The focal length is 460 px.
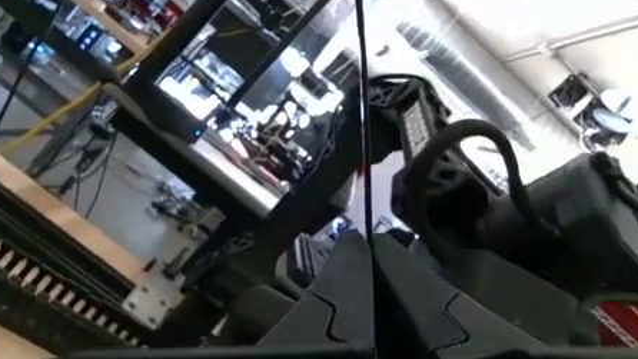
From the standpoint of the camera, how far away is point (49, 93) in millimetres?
2659

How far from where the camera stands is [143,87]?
0.89 meters

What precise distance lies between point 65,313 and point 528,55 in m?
4.13

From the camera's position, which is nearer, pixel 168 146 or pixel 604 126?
pixel 168 146

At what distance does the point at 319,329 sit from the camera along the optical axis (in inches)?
2.44

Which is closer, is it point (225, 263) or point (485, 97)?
point (225, 263)

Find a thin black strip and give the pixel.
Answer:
[365,99]

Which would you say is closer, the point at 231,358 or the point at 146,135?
the point at 231,358

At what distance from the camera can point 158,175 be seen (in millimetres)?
3530

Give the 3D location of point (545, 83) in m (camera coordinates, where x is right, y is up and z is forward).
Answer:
(2.004, 0.848, 4.037)

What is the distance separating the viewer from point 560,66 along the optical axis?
373.3 centimetres

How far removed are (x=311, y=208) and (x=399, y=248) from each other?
1.678 feet

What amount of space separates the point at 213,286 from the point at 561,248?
43.7 cm

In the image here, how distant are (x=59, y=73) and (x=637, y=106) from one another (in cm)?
386.7

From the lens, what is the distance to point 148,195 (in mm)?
3498

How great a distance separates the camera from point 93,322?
46.1cm

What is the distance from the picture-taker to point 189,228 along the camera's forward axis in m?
3.39

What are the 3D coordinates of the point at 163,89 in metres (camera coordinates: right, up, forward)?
(-0.304, 0.176, 0.909)
